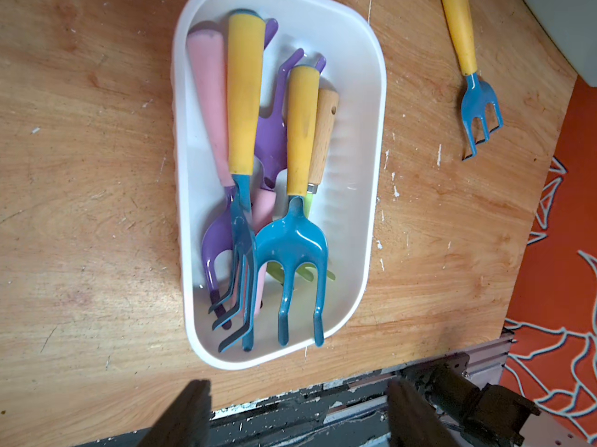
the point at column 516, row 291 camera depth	729mm
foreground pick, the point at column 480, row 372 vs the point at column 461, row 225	The point at column 461, row 225
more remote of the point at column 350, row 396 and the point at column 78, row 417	The point at column 350, row 396
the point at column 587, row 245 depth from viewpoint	628mm
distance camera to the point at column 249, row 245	220mm
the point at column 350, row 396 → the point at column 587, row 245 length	578mm
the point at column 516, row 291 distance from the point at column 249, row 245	757mm
